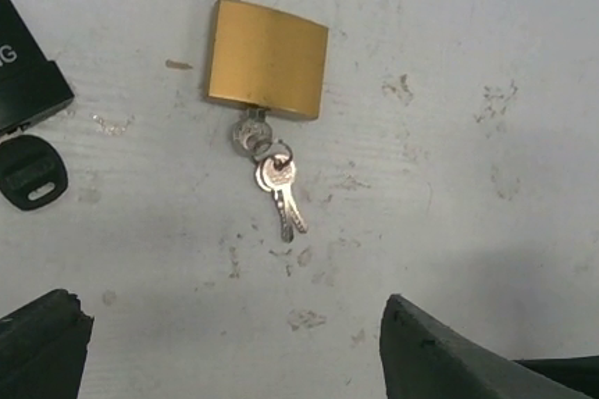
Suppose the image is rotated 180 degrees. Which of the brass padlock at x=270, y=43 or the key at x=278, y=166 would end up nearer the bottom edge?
the brass padlock
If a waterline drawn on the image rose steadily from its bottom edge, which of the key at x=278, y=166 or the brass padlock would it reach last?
the brass padlock
